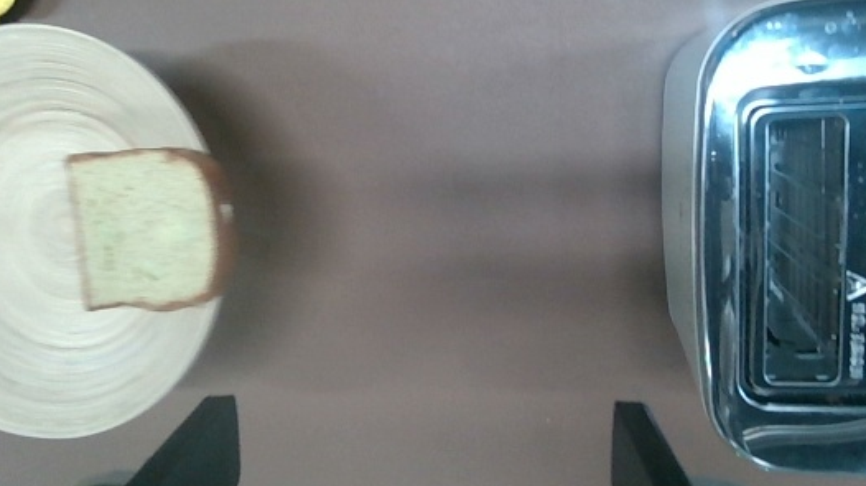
Operator: Width of the bread please.
Robot: 11.3 centimeters
Operator: Depth reading at the plate?
Robot: 54.0 centimeters
Operator: what is distance of the bread to the camera
Robot: 43.8 centimeters
